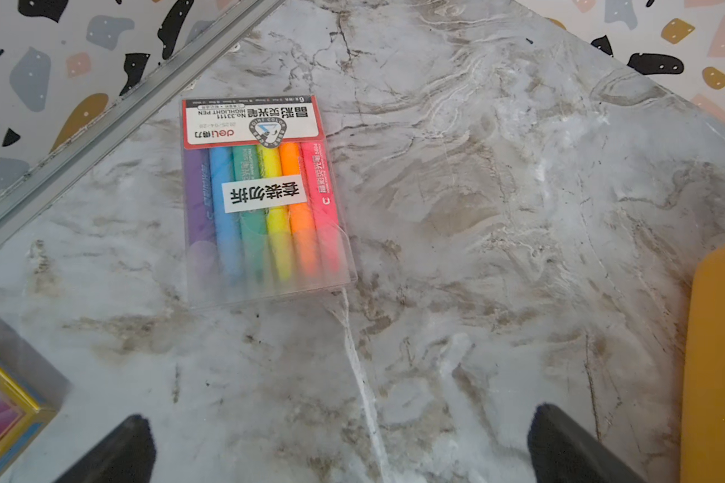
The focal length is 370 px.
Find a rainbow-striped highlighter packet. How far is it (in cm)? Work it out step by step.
Position in the image: (267, 238)
Edge pixels: (263, 97), (272, 296)
Apparent size = sqrt((272 - 263)^2 + (296 - 97)^2) = 199 px
Actual size ≈ 12.9 cm
Depth = focal length * actual size / apparent size = 370 * 12.9 / 199 = 24.0 cm
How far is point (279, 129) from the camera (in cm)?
25.1
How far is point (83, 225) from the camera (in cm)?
22.1
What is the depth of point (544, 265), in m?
0.262
